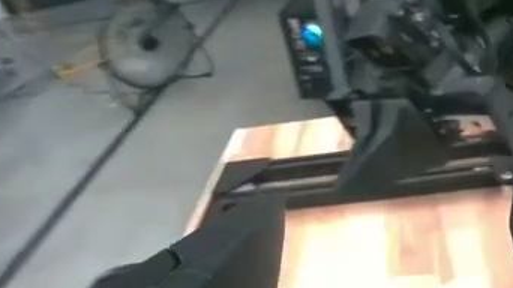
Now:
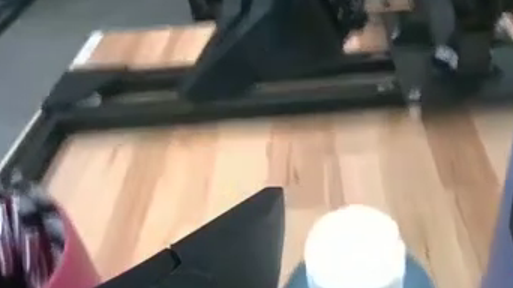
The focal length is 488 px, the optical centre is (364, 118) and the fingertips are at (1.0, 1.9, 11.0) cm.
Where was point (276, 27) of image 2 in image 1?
[397, 144]
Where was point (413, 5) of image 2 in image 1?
[495, 127]
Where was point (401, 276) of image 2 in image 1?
out of view
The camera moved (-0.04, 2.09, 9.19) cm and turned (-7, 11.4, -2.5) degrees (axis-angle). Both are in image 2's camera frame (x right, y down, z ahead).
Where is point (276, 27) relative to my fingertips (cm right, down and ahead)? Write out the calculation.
Match in image 1: (397, 144)
Lens distortion: small
With the camera's turn undone = (397, 144) rotated by (7, -11.4, 2.5) degrees = (300, 83)
Parallax in y = 83 - 27 = 56 px
Pixels from centre = 83 - 118 = -35 px
Depth = (focal length * move down - pixels from centre * move ahead) / parallax = (488 * 2.09 - (-35) * 9.19) / 56 = (1019.92 - (-321.65)) / 56 = 1341.57 / 56 = 24.0 cm
Right of the camera = (x - centre x) * depth / focal length = (276 - 364) * 24.0 / 488 = -4.3 cm
Down from the camera = (y - centre y) * depth / focal length = (27 - 118) * 24.0 / 488 = -4.5 cm
From the fingertips = (right, down, depth) - fingertips = (-4.3, -4.5, 24.0) - (1.0, 1.9, 11.0) = (-5.3, -6.4, 13.0) cm
Between the fingers? no
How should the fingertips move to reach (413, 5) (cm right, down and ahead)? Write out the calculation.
Match in image 1: (495, 127)
Lens distortion: small
With the camera's turn undone = (495, 127) rotated by (7, -11.4, 2.5) degrees = (396, 71)
Parallax in y = 71 - 5 = 66 px
Pixels from centre = 71 - 118 = -47 px
Depth = (focal length * move down - pixels from centre * move ahead) / parallax = (488 * 2.09 - (-47) * 9.19) / 66 = (1019.92 - (-431.93)) / 66 = 1451.85 / 66 = 22.0 cm
Right of the camera = (x - centre x) * depth / focal length = (413 - 364) * 22.0 / 488 = 2.2 cm
Down from the camera = (y - centre y) * depth / focal length = (5 - 118) * 22.0 / 488 = -5.1 cm
From the fingertips = (right, down, depth) - fingertips = (2.2, -5.1, 22.0) - (1.0, 1.9, 11.0) = (1.2, -7.0, 11.0) cm
Between the fingers? no
